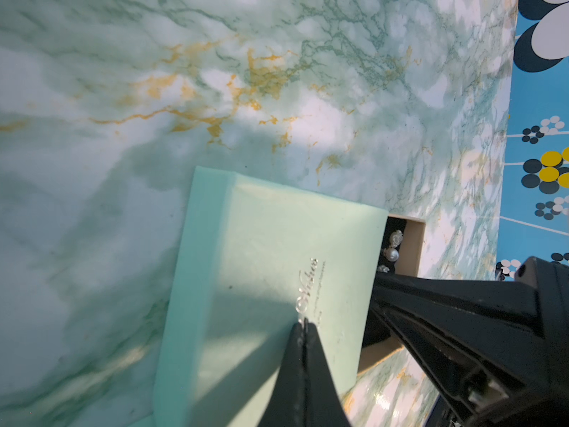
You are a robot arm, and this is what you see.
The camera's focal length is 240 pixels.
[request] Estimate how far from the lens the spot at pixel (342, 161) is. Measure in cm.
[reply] It's roughly 15.2 cm from the lens.
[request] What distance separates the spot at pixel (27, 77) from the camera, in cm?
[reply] Around 6.8 cm.
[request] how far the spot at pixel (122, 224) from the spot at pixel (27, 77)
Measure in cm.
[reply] Roughly 4.5 cm.
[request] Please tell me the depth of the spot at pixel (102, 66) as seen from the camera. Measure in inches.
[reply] Its depth is about 3.0 in.
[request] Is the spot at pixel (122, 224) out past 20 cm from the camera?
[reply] No.
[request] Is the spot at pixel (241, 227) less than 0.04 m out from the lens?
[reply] No.
